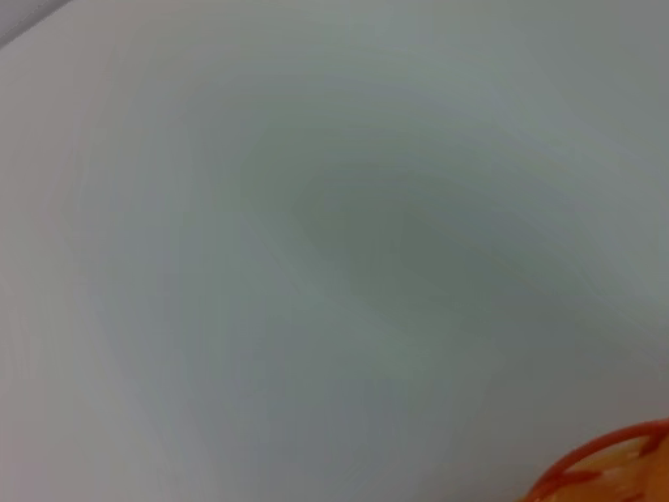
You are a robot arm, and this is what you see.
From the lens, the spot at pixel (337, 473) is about 0.23 meters away.
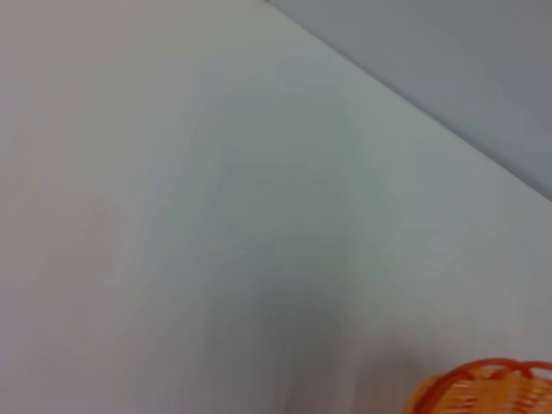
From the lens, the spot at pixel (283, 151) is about 0.28 meters away.
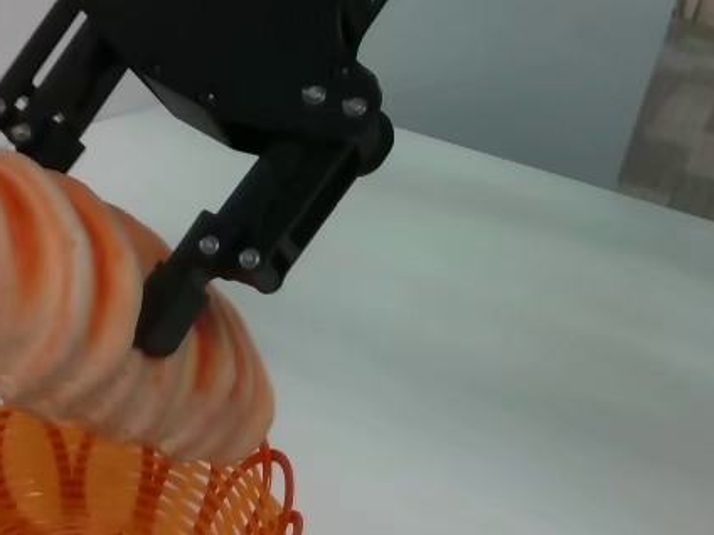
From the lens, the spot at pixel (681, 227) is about 0.76 meters away.
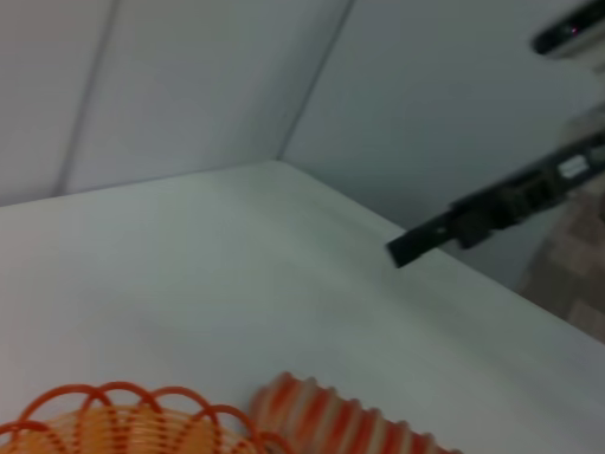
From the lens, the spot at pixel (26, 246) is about 0.50 meters away.
